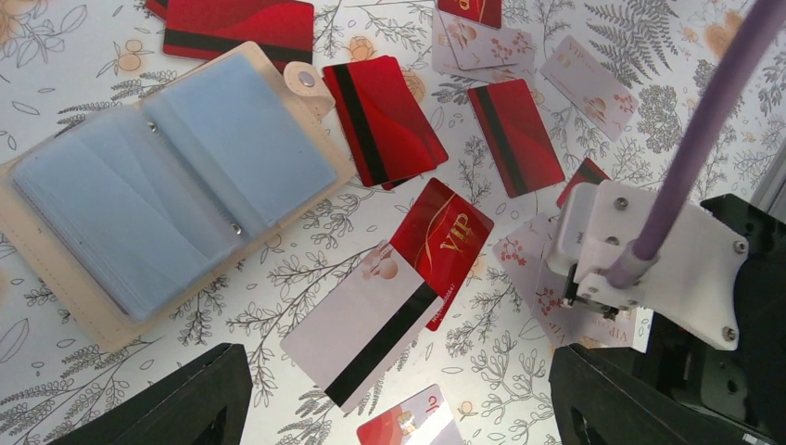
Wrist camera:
Prompt: To extend this photo's scene beyond the gripper, continuing away from the red black-striped card at pixel (503, 104), should I add canvas on the right or left edge?
Response: left

Prompt: Scanning this photo from bottom to top, which of the red black-striped card at pixel (503, 104) or the red chip card at pixel (588, 173) do you reach last?
Response: the red black-striped card

Prompt: Would a gripper starting at the right edge of the image have more or less risk of hitting the red chip card at pixel (588, 173) than one at the left edge?
Response: more

